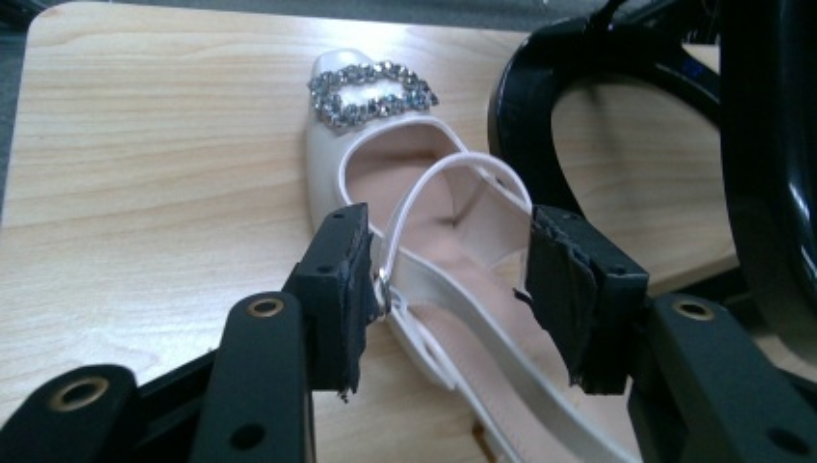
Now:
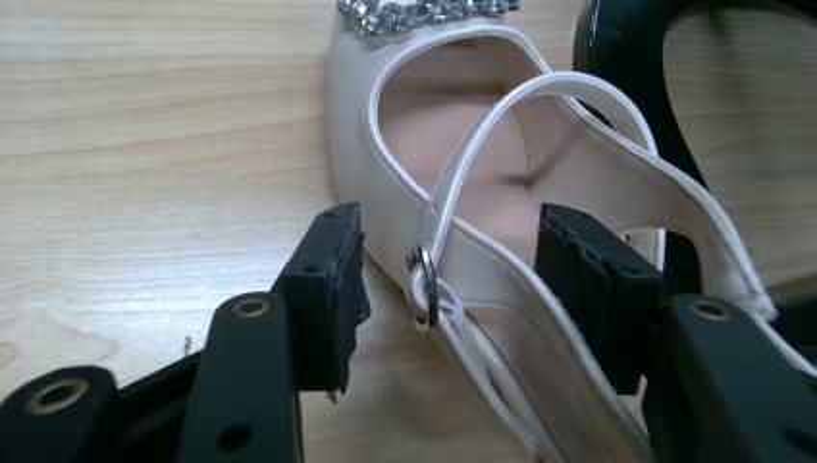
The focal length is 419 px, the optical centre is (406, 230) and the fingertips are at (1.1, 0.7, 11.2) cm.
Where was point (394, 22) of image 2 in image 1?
[353, 118]
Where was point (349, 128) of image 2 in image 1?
[324, 189]
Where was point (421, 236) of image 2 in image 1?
[377, 263]
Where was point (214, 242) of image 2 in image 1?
[225, 277]
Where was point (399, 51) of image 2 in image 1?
[358, 136]
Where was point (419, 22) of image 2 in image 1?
[370, 117]
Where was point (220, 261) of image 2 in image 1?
[231, 291]
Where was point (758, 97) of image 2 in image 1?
[624, 150]
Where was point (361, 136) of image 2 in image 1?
[333, 195]
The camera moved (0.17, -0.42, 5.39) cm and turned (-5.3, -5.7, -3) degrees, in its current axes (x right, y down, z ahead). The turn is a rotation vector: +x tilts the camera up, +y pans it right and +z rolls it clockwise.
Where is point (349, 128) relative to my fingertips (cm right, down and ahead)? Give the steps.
Same point in image 1: (324, 189)
Lens distortion: small
With the camera's turn undone = (324, 189) rotated by (5.3, 5.7, 3) degrees = (369, 147)
Shift in x = 369 − 349 = 20 px
Pixels from centre = 369 − 406 = -37 px
Depth = (focal length × move right − pixels from centre × move ahead) / shift = (419 × 0.17 − (-37) × 5.39) / 20 = (71.23 − (-199.43)) / 20 = 270.66 / 20 = 13.5 cm
Right of the camera = (x − centre x) × depth / focal length = (349 − 406) × 13.5 / 419 = -1.8 cm
Down from the camera = (y − centre y) × depth / focal length = (128 − 230) × 13.5 / 419 = -3.3 cm
From the fingertips = (right, down, depth) − fingertips = (-1.8, -3.3, 13.5) − (1.1, 0.7, 11.2) = (-2.9, -4.0, 2.3) cm
Would the fingertips close on that exact spot? no
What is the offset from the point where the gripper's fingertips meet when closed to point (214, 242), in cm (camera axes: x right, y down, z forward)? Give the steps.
Same point in image 1: (225, 277)
Lens distortion: small
With the camera's turn undone = (225, 277) rotated by (5.3, 5.7, 3) degrees = (272, 229)
Shift in x = 272 − 214 = 58 px
Pixels from centre = 272 − 406 = -134 px
Depth = (focal length × move right − pixels from centre × move ahead) / shift = (419 × 0.17 − (-134) × 5.39) / 58 = (71.23 − (-722.26)) / 58 = 793.49 / 58 = 13.7 cm
Right of the camera = (x − centre x) × depth / focal length = (214 − 406) × 13.7 / 419 = -6.3 cm
Down from the camera = (y − centre y) × depth / focal length = (242 − 230) × 13.7 / 419 = 0.4 cm
From the fingertips = (right, down, depth) − fingertips = (-6.3, 0.4, 13.7) − (1.1, 0.7, 11.2) = (-7.4, -0.3, 2.5) cm
Would the fingertips close on that exact spot? no
